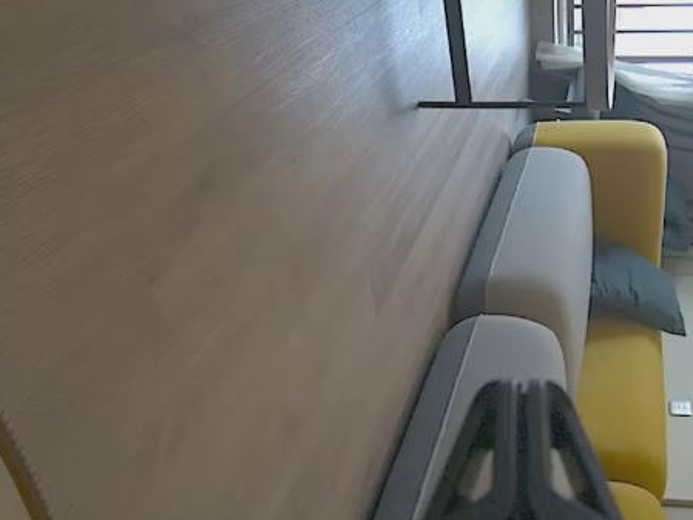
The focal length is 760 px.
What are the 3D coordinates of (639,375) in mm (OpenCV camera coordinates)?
(971, 390, 2400)

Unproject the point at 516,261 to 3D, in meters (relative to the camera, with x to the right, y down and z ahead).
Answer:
(0.471, 0.002, 2.109)

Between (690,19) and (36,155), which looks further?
(690,19)

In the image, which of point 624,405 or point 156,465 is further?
point 624,405

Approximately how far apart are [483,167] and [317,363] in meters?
1.37

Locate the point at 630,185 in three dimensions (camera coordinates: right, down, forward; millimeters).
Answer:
(1098, -302, 2844)

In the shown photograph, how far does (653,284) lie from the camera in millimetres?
2771

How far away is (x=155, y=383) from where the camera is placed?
0.89 m

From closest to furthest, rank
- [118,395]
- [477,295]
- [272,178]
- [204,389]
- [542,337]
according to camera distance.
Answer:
[118,395] < [204,389] < [272,178] < [542,337] < [477,295]

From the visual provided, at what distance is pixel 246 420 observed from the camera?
3.472 feet

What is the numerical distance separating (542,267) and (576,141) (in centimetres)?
102.4

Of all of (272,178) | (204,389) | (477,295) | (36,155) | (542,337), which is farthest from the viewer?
(477,295)

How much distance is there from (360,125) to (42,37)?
77.0 cm

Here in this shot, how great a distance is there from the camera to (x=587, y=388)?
2.35 meters

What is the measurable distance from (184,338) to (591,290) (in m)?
2.03

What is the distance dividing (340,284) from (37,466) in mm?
706

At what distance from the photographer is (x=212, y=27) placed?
99.7 cm

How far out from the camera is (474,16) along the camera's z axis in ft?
7.67

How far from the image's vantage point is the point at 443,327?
6.604 ft

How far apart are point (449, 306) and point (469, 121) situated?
1.966ft

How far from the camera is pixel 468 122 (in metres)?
2.30

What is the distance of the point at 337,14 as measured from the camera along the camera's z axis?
136.7 cm
